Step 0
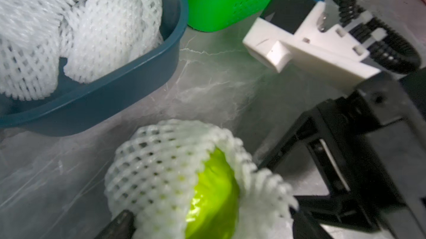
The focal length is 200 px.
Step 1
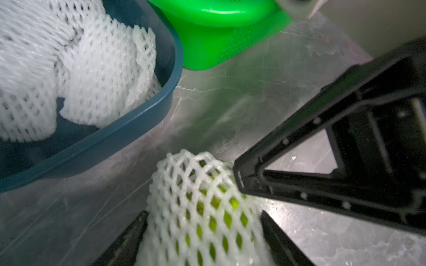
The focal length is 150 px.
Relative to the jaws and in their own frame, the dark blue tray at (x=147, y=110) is 0.04 meters left, 0.06 meters up and 0.03 meters forward.
